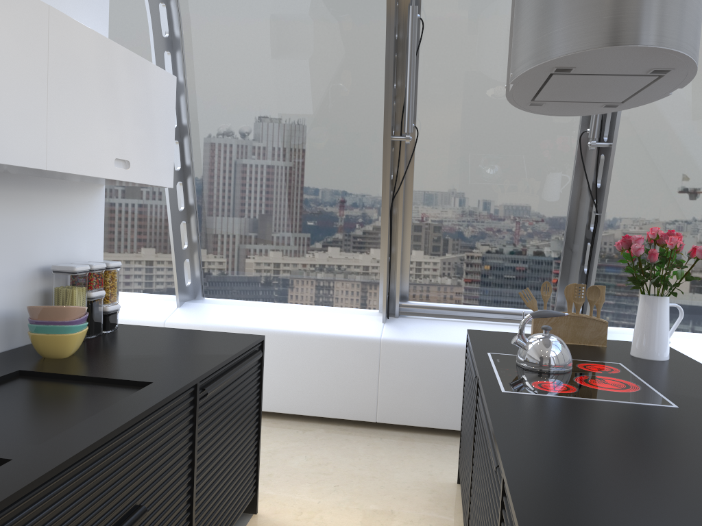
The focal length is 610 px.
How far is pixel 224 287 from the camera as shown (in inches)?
187

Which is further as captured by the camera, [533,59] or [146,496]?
[533,59]

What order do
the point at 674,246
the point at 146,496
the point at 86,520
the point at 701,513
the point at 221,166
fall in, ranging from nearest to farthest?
the point at 701,513 < the point at 86,520 < the point at 146,496 < the point at 674,246 < the point at 221,166

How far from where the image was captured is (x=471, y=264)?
4.36 meters

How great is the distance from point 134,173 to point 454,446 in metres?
2.61

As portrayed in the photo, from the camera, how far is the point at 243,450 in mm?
2631

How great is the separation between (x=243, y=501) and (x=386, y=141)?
2.48 m

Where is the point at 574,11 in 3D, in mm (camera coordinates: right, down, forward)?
(666, -752, 1815)

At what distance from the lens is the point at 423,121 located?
4070mm

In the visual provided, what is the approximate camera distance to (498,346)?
2841 mm

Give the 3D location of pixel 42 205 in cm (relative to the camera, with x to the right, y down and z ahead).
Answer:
(-125, -23, 246)

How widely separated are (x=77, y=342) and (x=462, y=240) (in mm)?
2781

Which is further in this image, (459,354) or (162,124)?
(459,354)

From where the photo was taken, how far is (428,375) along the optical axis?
4.05 m

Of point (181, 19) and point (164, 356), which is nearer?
point (164, 356)

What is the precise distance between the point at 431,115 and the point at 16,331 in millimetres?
2796

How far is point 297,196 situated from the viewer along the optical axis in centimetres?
439

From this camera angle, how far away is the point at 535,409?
188 centimetres

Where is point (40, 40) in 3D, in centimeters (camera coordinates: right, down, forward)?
(-96, -69, 187)

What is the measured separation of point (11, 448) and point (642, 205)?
3.87 metres

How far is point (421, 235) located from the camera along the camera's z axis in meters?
4.34

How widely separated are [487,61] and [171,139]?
214 centimetres

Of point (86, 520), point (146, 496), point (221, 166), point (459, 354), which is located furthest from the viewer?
point (221, 166)
